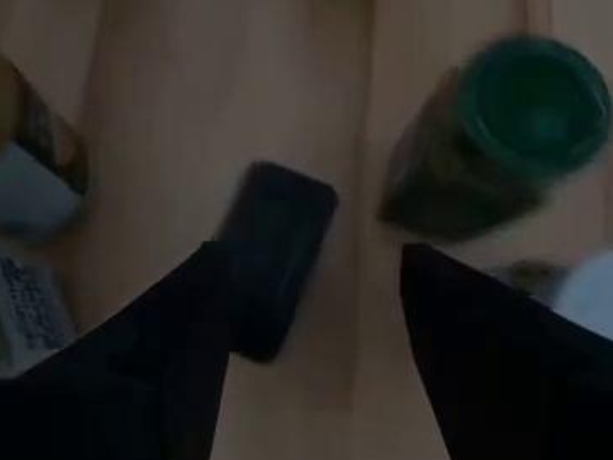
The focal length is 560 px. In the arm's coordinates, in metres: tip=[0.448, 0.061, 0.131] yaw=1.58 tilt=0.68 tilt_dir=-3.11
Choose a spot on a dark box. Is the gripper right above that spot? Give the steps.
Dark box: pixel (275, 255)
Spot straight below the gripper: (310, 293)
Offset right in the image: about -0.010 m
Offset up in the image: about 0.010 m
Image right, in the arm's axes = (cos(yaw), sin(yaw)) = (cos(1.58), sin(1.58)) = (-0.009, 1.000)
Image up, in the arm's axes = (-sin(yaw), cos(yaw)) = (-1.000, -0.009)
Move = offset right * image right + offset up * image up = -0.010 * (-0.009, 1.000) + 0.010 * (-1.000, -0.009) = (-0.010, -0.010) m
Target = tip + move = (0.448, 0.061) + (-0.010, -0.010) = (0.438, 0.051) m
Distance to move = sqrt((-0.010)^2 + (-0.010)^2) = 0.014 m
Lined up (within 0.02 m)? 0.014 < 0.02, so yes
